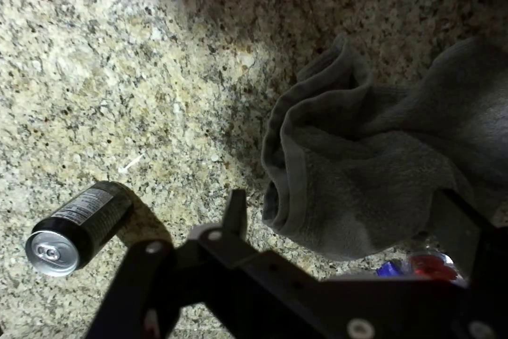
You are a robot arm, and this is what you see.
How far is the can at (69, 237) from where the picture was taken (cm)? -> 34.3
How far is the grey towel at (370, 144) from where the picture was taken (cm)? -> 36.0
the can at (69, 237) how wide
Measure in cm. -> 6.4
